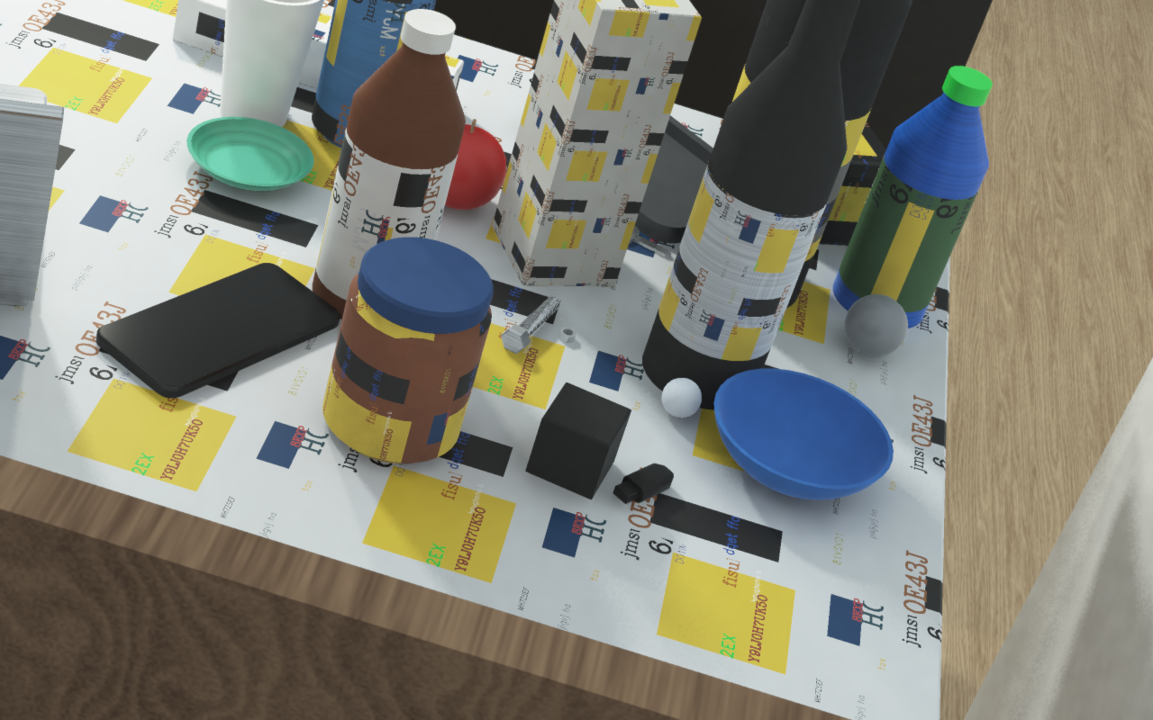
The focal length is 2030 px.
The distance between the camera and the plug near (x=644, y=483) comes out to 1.19 metres.
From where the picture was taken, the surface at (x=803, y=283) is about 1.41 metres away.
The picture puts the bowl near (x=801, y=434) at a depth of 1.28 metres.
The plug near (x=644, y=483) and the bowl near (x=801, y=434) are 0.14 metres apart.
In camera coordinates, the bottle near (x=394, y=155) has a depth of 1.19 metres.
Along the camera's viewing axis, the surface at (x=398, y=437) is 1.15 metres out.
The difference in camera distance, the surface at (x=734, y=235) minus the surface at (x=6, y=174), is 0.16 metres.
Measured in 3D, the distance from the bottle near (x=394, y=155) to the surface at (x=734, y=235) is 0.21 metres.
